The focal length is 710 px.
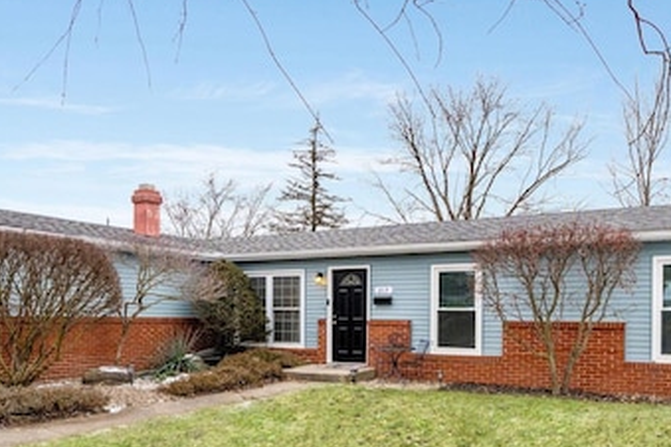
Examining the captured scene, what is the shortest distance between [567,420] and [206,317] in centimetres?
882

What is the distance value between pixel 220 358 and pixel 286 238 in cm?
324

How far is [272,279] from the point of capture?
49.5 feet

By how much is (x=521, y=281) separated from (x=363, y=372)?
332 centimetres

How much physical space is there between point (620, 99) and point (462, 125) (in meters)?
24.9

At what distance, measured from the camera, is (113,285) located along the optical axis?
11.0m

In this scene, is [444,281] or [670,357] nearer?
[670,357]

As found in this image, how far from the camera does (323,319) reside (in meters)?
14.3

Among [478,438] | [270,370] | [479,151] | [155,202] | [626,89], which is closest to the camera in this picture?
[626,89]

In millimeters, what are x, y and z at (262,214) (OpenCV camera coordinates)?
(-3639, -391, 35038)

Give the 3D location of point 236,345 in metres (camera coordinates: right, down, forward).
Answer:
(-2.11, 2.59, 14.91)

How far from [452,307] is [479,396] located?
108 inches

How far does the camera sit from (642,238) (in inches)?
440

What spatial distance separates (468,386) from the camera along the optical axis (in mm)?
11616

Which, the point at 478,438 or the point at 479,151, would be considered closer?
the point at 478,438

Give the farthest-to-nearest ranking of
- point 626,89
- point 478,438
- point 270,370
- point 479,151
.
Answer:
1. point 479,151
2. point 270,370
3. point 478,438
4. point 626,89

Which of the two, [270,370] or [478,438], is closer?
[478,438]

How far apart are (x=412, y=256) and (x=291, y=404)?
5.31 meters

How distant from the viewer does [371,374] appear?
13.0m

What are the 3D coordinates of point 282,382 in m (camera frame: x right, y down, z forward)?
(-0.96, 2.84, 12.47)

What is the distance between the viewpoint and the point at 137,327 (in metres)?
13.8

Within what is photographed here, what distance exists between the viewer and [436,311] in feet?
42.7

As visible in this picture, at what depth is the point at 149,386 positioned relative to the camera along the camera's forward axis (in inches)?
451
